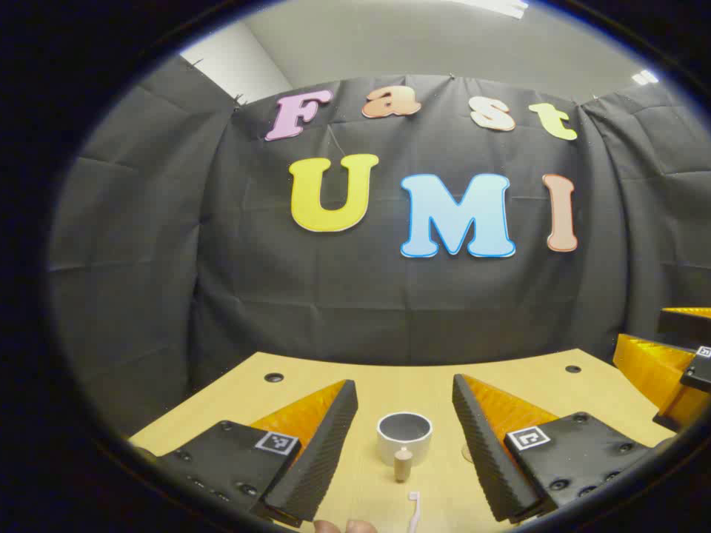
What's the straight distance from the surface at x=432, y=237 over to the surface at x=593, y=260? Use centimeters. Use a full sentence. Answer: The distance from the surface at x=432, y=237 to the surface at x=593, y=260 is 57.2 cm.
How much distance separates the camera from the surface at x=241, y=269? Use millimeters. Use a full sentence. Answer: The distance between the lens and the surface at x=241, y=269 is 795 mm.
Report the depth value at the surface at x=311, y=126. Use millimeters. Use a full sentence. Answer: The depth of the surface at x=311, y=126 is 744 mm.
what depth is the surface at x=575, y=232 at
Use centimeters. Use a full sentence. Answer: In this image, the depth of the surface at x=575, y=232 is roughly 52.7 cm.
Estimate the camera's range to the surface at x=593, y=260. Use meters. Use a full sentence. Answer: The z-distance from the camera to the surface at x=593, y=260 is 0.473 m.
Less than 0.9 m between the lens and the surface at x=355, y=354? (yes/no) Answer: Yes.
